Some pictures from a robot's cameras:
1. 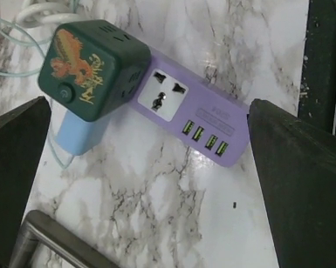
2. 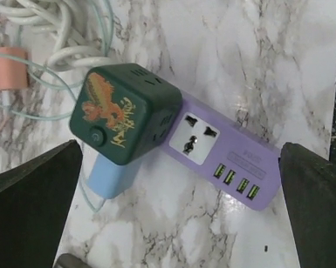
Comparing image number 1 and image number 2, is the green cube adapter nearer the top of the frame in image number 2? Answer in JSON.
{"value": "no"}
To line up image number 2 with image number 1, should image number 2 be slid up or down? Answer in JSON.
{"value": "up"}
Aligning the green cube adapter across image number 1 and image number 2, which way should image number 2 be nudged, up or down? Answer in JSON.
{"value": "up"}
